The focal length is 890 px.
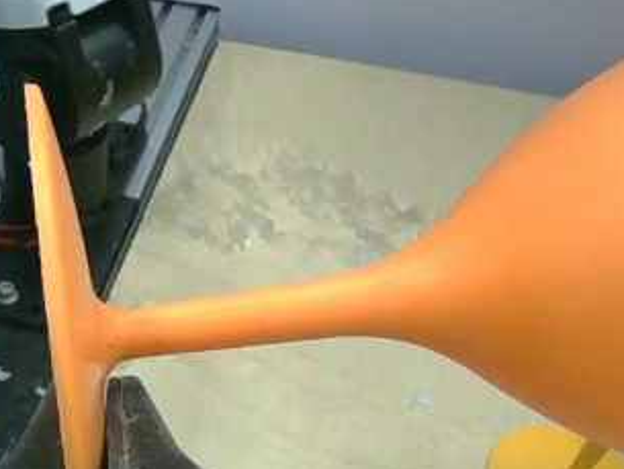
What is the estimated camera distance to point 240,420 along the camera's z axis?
458 millimetres

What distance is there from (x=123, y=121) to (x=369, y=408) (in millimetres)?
267

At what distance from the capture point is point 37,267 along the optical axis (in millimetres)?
496

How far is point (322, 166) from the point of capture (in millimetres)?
637

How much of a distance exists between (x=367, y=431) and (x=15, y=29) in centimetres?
26.9

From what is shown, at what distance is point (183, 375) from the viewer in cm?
47.3

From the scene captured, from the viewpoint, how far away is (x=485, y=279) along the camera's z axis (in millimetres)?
133

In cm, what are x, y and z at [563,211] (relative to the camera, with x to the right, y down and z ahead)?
(3.3, -0.3, 13.2)

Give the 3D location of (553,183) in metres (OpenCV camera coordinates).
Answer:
(0.032, -0.007, 0.134)

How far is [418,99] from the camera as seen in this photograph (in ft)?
2.366

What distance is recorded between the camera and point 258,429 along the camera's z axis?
456mm

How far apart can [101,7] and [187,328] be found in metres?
0.346

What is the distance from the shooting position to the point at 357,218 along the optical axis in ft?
1.969

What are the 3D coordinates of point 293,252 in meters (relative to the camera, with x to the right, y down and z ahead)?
(-0.014, 0.012, 0.564)

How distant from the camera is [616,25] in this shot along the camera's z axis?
0.735 metres
